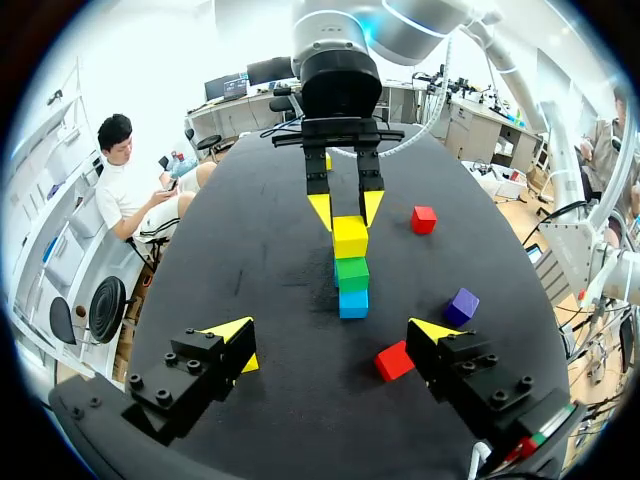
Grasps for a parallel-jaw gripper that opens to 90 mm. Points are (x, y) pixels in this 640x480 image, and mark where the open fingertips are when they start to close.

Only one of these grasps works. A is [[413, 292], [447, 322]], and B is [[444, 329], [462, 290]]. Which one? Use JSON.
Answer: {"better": "B", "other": "finger_hits_object"}

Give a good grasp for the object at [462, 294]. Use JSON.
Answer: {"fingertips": [[431, 300], [481, 318]]}

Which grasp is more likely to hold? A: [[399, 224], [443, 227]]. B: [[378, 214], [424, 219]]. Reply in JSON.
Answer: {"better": "A", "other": "finger_hits_object"}

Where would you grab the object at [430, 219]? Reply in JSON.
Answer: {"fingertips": [[406, 223], [436, 225]]}

